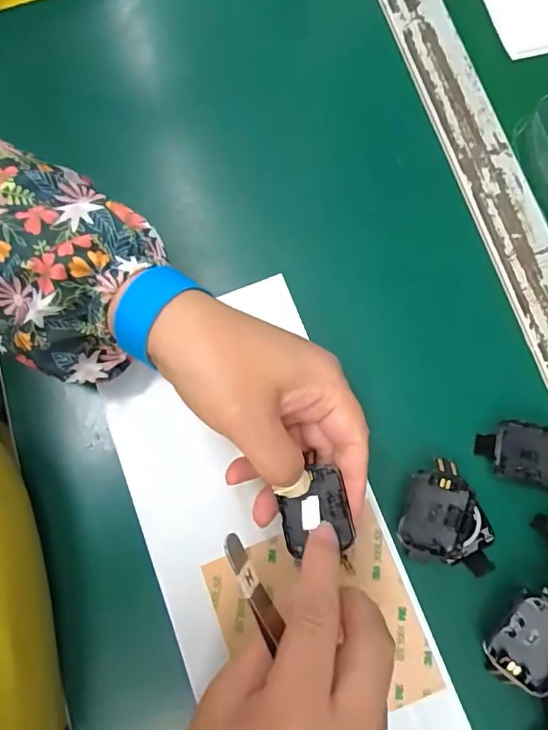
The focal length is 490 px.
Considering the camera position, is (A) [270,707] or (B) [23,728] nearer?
(A) [270,707]

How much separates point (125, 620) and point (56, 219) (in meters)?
0.24

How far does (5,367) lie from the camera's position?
0.914ft

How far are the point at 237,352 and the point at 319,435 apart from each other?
6.4 cm

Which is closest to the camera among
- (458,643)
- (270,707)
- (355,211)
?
(270,707)

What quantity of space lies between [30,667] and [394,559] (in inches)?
7.35

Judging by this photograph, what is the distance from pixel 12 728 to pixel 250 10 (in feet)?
1.58

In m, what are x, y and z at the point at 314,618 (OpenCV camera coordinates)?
(0.015, 0.096, 0.186)

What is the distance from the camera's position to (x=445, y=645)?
263 mm

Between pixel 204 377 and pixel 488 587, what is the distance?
19.3 cm

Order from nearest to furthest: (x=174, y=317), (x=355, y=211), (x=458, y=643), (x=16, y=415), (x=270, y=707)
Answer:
(x=270, y=707) → (x=174, y=317) → (x=458, y=643) → (x=16, y=415) → (x=355, y=211)

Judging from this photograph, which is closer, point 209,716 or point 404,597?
point 209,716

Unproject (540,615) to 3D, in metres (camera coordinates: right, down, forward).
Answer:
(0.134, 0.126, 0.248)

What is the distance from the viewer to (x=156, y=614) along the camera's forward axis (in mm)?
304

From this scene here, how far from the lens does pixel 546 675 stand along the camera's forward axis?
0.24 meters

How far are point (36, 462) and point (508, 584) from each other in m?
0.28

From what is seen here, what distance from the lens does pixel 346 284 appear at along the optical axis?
567mm

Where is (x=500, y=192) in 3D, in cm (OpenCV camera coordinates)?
(14.4, -11.0, 31.3)

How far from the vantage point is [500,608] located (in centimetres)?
26.1

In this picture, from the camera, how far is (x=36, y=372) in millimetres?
286

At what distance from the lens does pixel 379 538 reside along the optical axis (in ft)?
0.88

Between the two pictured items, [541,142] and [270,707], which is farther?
[541,142]

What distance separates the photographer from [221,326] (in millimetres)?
218
